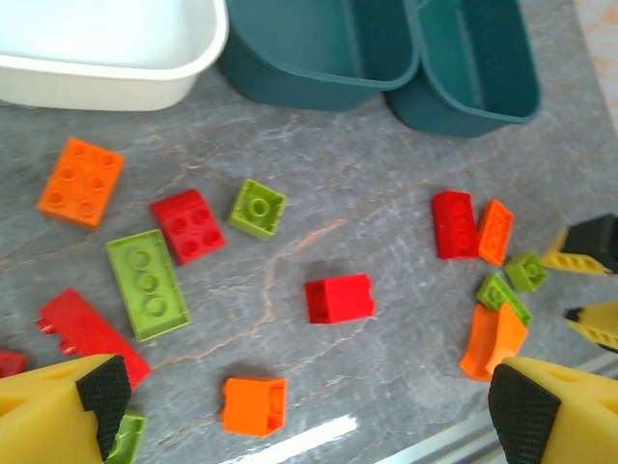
Point x=246, y=75 is how far from the camera, in cm?
Answer: 27.2 centimeters
If I'm looking through this camera, how far away is the table @ x=385, y=194, in cm?
Answer: 35.0 centimeters
Distance from point x=257, y=289 to the table @ x=385, y=194, in cm?
Answer: 15.2 centimeters
If I'm looking through this camera, how far away is point x=257, y=289, in cm?
Answer: 27.7 centimeters
Going by depth from the camera, is point x=277, y=98 the nearer one relative to point x=70, y=445? (Y/N)
Answer: N
